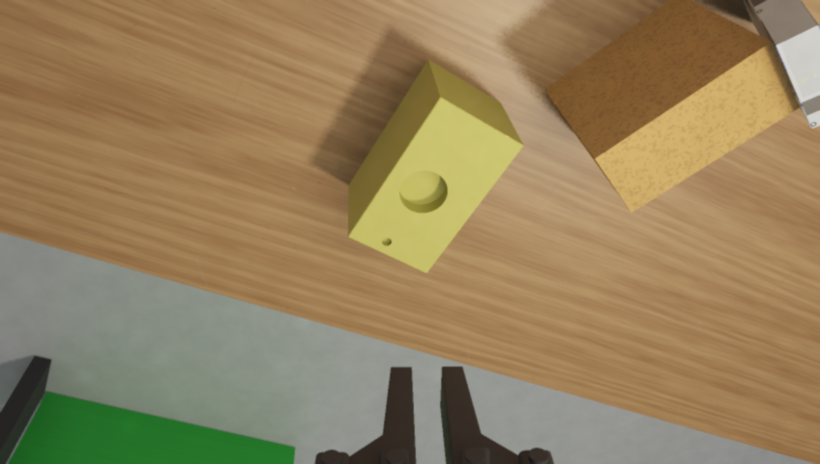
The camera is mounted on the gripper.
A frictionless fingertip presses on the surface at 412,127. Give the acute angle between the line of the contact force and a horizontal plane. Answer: approximately 0°
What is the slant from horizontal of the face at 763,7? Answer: approximately 90°
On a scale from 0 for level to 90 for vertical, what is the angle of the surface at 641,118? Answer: approximately 90°
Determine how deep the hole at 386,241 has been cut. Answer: approximately 4 millimetres
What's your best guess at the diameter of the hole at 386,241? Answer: approximately 6 millimetres
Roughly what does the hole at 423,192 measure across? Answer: approximately 30 millimetres
